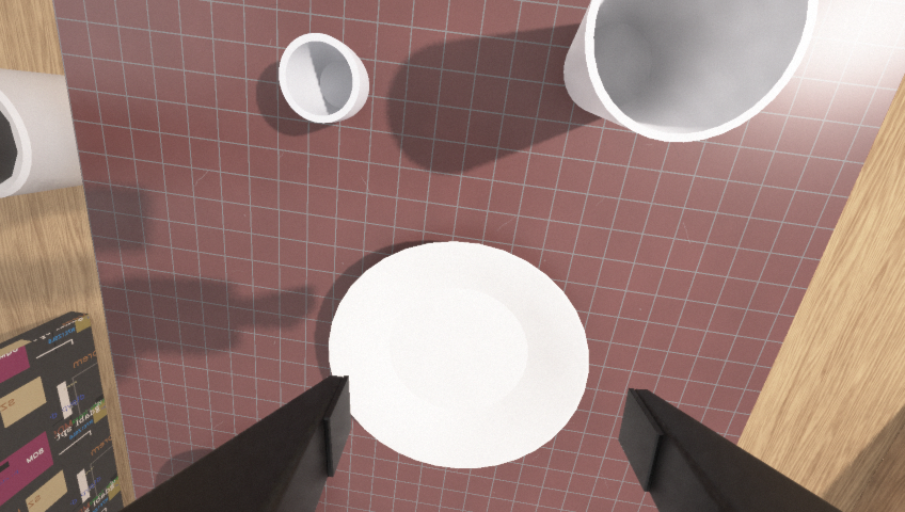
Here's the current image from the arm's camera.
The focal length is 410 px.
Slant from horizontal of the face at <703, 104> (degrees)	84
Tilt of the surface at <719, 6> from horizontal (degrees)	84
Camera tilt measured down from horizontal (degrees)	71
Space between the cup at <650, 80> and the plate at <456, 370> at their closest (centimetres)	9.7
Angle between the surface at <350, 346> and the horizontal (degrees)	29
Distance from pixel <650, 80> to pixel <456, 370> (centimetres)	24.0
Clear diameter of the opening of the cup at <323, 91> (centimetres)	3.9
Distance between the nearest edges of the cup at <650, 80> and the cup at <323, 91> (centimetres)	11.3
